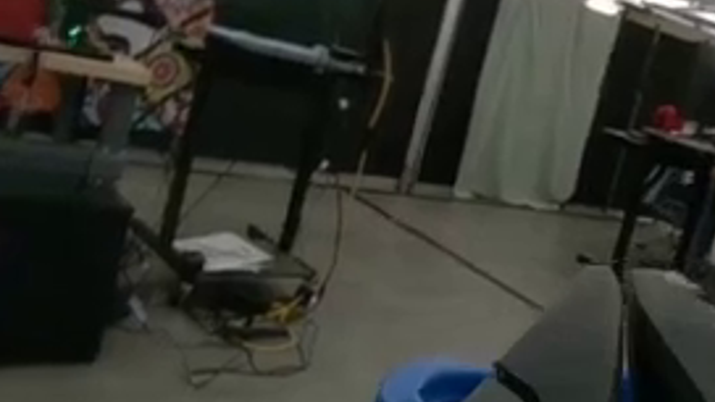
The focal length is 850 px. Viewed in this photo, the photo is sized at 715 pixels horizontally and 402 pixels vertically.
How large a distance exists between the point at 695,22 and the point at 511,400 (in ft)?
20.959

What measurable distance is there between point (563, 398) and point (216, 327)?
3.345 m

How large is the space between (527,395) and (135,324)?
10.138 ft

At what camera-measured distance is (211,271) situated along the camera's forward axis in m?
3.479

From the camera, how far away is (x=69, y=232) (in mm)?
2678

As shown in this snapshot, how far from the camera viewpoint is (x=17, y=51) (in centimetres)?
269.3

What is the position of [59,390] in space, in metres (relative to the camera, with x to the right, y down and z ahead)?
(-0.801, 0.522, 2.627)

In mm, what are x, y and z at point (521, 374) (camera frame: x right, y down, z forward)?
(14, 15, 74)

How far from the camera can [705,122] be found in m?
4.783

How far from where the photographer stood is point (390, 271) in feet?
14.702

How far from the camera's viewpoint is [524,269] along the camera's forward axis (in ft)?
16.217

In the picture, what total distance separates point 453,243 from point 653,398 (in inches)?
206.53

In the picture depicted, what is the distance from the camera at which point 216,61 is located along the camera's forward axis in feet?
10.974

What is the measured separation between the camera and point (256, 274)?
3550 millimetres

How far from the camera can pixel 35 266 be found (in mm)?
2661

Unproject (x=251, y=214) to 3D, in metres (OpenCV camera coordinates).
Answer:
(-0.512, 0.061, 4.599)
